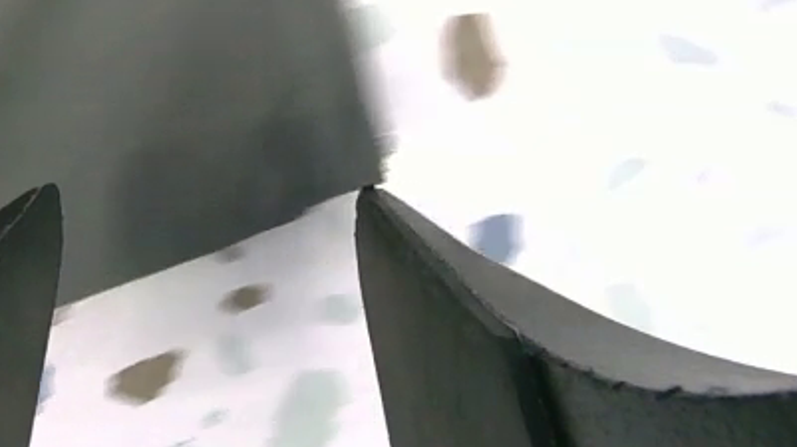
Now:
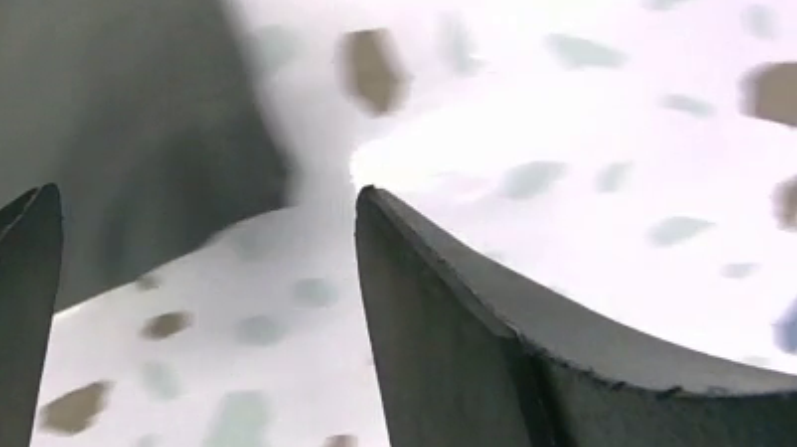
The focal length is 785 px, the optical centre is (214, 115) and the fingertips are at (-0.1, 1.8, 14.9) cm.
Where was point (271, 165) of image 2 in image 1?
[366, 143]
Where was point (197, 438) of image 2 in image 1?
[266, 414]
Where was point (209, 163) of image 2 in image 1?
[304, 137]
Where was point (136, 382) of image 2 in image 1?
[209, 354]
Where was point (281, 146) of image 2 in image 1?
[376, 124]
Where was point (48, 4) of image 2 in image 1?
out of view
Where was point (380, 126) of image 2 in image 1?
[475, 109]
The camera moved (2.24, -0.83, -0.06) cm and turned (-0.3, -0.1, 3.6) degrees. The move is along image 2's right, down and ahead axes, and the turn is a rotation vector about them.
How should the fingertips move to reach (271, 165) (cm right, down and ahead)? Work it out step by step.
In image 1: (366, 143)
Lens distortion: small
Corrected for the turn = (366, 143) rotated by (0.3, 0.1, -3.6) degrees = (369, 129)
Disparity in x = 369 - 271 = 98 px
Pixels from centre = 369 - 214 = 155 px
Depth = (focal length × move right - pixels from centre × move ahead) / disparity = (785 × 2.24 - 155 × (-0.06)) / 98 = (1758.4 - (-9.3)) / 98 = 1767.7 / 98 = 18.0 cm
Right of the camera = (x - centre x) × depth / focal length = (271 - 214) × 18.0 / 785 = 1.3 cm
Down from the camera = (y - centre y) × depth / focal length = (165 - 115) × 18.0 / 785 = 1.1 cm
From the fingertips = (right, down, depth) - fingertips = (1.3, 1.1, 18.0) - (-0.1, 1.8, 14.9) = (1.4, -0.7, 3.1) cm
Between the fingers? no
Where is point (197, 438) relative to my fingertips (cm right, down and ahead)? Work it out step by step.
In image 1: (266, 414)
Lens distortion: small
Corrected for the turn = (266, 414) rotated by (0.3, 0.1, -3.6) degrees = (286, 405)
Disparity in x = 286 - 197 = 89 px
Pixels from centre = 286 - 214 = 72 px
Depth = (focal length × move right - pixels from centre × move ahead) / disparity = (785 × 2.24 - 72 × (-0.06)) / 89 = (1758.4 - (-4.32)) / 89 = 1762.72 / 89 = 19.8 cm
Right of the camera = (x - centre x) × depth / focal length = (197 - 214) × 19.8 / 785 = -0.4 cm
Down from the camera = (y - centre y) × depth / focal length = (438 - 115) × 19.8 / 785 = 8.1 cm
From the fingertips = (right, down, depth) - fingertips = (-0.4, 8.1, 19.8) - (-0.1, 1.8, 14.9) = (-0.3, 6.3, 4.9) cm
Between the fingers? no
